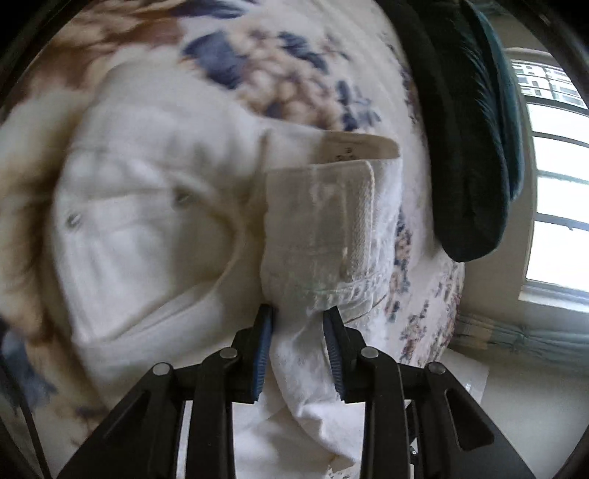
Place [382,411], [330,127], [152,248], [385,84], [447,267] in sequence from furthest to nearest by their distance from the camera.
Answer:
1. [447,267]
2. [385,84]
3. [330,127]
4. [152,248]
5. [382,411]

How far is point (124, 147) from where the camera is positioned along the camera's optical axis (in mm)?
79

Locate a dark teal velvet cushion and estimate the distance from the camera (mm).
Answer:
[468, 147], 357 mm

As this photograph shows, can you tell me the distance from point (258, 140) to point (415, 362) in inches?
29.45

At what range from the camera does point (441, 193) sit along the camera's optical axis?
0.44 meters

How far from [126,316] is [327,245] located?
0.11 m

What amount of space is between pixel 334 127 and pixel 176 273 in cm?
17.1

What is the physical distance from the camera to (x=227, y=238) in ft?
0.42

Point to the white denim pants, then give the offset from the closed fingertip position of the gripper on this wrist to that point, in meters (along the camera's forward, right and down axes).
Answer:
(147, 251), offset (-0.032, -0.075, -0.035)

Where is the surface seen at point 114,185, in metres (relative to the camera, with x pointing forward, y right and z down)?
(0.080, -0.088, -0.032)

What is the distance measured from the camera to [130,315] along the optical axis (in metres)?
0.09

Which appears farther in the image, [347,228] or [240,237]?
[240,237]

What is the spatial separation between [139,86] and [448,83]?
0.56 meters

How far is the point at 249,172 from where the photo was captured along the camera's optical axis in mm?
129

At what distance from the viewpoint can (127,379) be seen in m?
0.09

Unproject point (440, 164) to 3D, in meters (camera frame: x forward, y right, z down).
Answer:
(0.412, 0.326, -0.195)

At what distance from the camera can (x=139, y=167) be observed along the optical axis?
8.8 cm

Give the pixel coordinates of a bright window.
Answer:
(556, 192)

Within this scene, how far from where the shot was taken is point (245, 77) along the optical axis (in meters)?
0.11

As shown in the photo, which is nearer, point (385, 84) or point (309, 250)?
point (309, 250)
